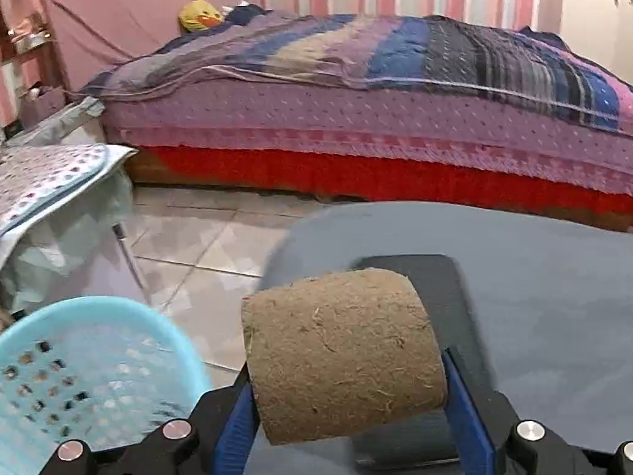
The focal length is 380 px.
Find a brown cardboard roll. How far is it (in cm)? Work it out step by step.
Position in the image: (344, 357)
Endpoints: (250, 376), (432, 330)
Span in pixels = sqrt((432 - 250)**2 + (376 - 330)**2) = 188 px
Actual span ~ 5.3 cm
Depth = focal length * actual span / span in pixels = 380 * 5.3 / 188 = 10.7 cm
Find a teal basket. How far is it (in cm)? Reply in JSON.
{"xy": [95, 371], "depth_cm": 28.9}
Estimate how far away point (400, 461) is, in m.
0.174
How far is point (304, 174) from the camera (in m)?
1.211
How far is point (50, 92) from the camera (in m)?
1.035
